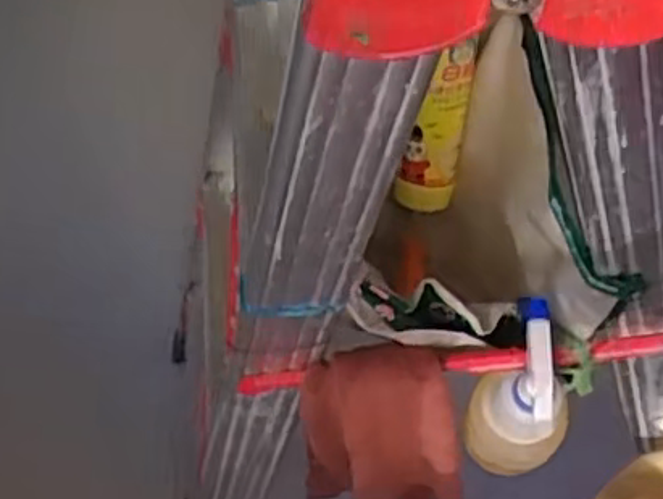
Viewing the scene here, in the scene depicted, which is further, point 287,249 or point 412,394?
point 412,394

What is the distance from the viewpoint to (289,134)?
46.1cm

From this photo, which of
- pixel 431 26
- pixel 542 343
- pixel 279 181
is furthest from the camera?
pixel 542 343

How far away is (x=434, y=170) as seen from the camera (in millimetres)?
868

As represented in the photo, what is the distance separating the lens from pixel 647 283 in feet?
2.00

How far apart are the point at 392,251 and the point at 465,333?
0.20 meters

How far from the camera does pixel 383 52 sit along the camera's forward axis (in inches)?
15.50

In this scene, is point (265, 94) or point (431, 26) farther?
point (265, 94)

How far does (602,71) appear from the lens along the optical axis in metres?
0.43

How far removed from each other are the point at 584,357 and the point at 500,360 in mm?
64

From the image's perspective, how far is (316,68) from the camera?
42.4cm

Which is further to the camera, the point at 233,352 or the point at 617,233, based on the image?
the point at 233,352

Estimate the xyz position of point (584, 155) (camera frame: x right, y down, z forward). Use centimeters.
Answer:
(13.6, -5.0, 49.1)

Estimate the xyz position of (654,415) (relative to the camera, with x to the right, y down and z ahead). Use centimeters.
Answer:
(30.3, 15.7, 86.4)

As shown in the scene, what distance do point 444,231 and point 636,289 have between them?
0.30 m

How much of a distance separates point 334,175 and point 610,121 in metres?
0.15

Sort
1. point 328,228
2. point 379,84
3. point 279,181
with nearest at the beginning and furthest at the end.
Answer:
point 379,84 < point 279,181 < point 328,228

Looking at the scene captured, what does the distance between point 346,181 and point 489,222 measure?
420mm

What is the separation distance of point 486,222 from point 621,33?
52.0cm

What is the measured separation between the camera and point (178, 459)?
1.60 metres

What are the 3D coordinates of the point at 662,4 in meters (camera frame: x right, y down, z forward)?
(0.138, -0.102, 0.375)

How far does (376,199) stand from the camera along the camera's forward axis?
1.692 ft

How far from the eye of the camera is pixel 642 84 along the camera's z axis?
0.44 metres
